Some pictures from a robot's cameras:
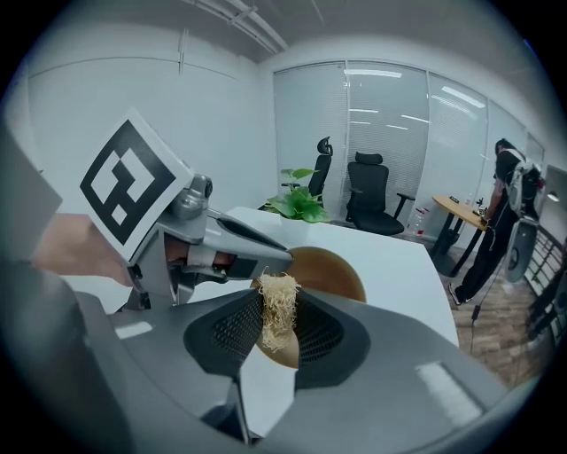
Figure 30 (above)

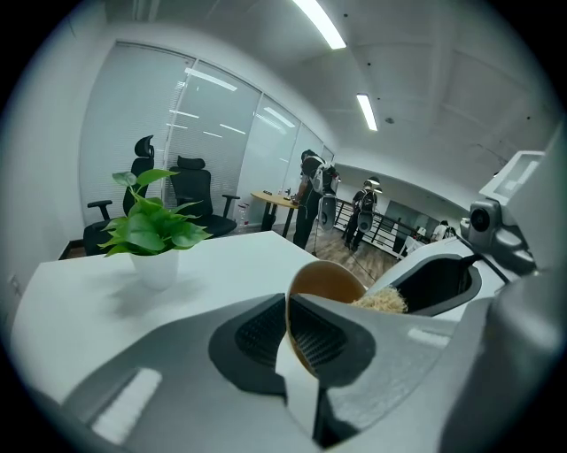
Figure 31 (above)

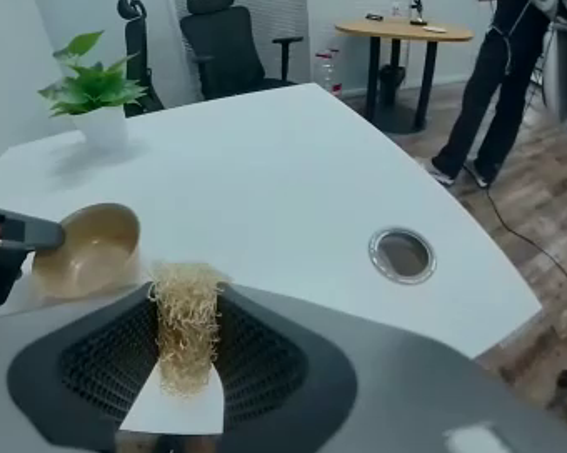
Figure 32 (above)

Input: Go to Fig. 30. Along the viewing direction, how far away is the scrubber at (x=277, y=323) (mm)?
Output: 85 millimetres
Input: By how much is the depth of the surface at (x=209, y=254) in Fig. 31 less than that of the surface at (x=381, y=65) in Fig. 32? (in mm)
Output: 1580 millimetres
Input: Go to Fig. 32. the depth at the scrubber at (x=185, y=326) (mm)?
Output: 92 millimetres
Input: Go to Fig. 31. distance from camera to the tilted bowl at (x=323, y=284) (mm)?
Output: 145 millimetres
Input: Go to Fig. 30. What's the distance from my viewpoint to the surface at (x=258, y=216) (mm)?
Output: 612 millimetres
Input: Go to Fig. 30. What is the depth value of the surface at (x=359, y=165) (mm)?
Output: 1359 millimetres
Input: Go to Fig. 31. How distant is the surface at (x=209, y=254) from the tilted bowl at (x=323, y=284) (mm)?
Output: 343 millimetres
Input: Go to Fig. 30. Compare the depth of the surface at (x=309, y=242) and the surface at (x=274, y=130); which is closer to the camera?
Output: the surface at (x=309, y=242)
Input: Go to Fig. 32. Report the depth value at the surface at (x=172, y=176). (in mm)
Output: 339 millimetres
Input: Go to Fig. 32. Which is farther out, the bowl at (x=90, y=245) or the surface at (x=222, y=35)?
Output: the surface at (x=222, y=35)
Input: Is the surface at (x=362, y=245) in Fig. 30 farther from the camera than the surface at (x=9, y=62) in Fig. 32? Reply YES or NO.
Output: NO
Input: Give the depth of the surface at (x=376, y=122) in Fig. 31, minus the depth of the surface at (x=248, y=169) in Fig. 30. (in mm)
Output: 413 millimetres
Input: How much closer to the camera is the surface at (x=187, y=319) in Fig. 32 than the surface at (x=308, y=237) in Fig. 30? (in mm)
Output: 368 millimetres
